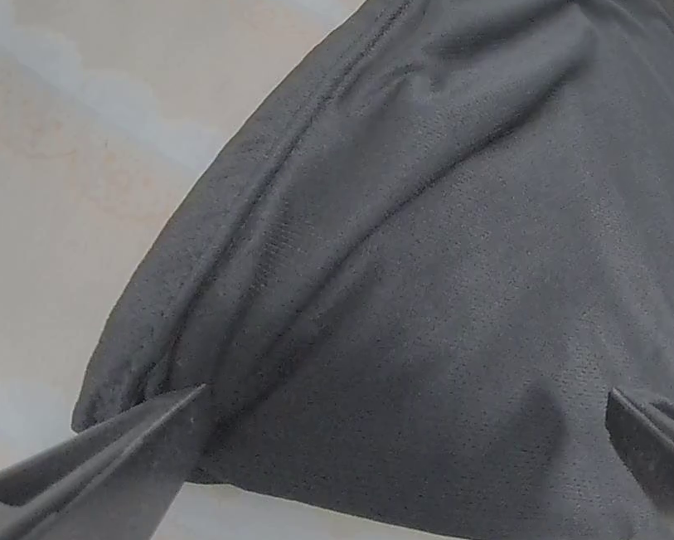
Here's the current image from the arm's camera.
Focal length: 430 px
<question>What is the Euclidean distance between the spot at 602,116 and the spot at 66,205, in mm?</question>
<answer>212</answer>
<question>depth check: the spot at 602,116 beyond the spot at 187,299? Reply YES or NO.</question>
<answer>YES</answer>
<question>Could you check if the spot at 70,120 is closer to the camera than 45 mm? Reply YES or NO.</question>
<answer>NO</answer>
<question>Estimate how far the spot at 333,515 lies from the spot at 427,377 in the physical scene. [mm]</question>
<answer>41</answer>
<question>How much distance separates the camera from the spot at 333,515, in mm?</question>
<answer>100</answer>
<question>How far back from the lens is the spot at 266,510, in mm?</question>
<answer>96</answer>
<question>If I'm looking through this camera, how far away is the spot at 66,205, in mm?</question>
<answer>98</answer>
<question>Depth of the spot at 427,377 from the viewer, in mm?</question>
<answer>109</answer>
